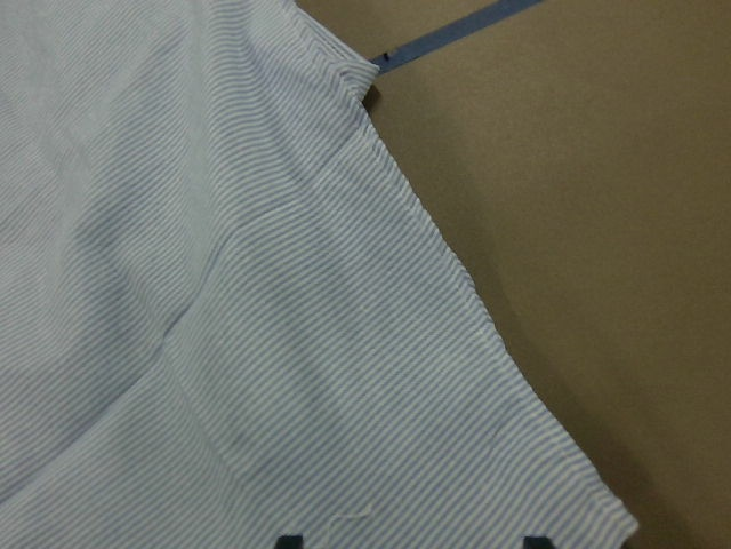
What depth would a depth sensor at the camera report for the spot at 117,273? Give it in inches. A rough figure will do. Format: JSON Answer: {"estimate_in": 9}
The spot at 635,130 — depth? Give it in inches. A rough figure will do. Format: JSON Answer: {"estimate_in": 8}
Is the spot at 583,229 in excess of 4 inches from the lens? Format: JSON Answer: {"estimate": true}
What's the length of the vector from the spot at 158,126 to the spot at 635,130? Give it in inches. A rough figure will do. Format: JSON Answer: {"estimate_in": 8}
Would the spot at 158,126 be more than 20 inches from the camera in this shot? Format: JSON Answer: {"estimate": false}
More than 4 inches between the camera and the spot at 2,273? Format: JSON Answer: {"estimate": true}
Work out how far the spot at 487,106 is from the camera's viewpoint. Give it in inches. A rough figure will do. Format: JSON Answer: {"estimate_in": 9}
